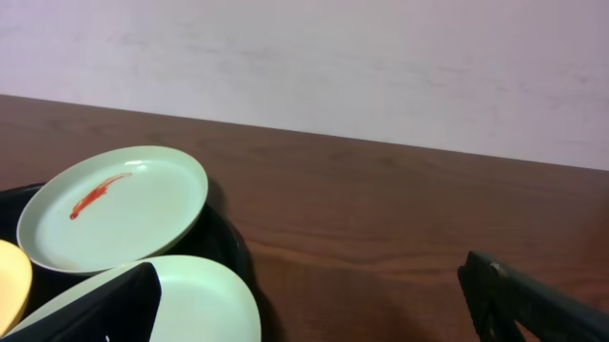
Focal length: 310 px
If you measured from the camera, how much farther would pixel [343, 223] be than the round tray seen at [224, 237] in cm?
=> by 6.7 cm
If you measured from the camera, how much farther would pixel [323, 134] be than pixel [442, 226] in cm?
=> by 21.8 cm
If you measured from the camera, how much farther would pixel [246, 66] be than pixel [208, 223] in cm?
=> by 23.3 cm
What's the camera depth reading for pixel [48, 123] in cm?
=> It's about 56.3 cm away.
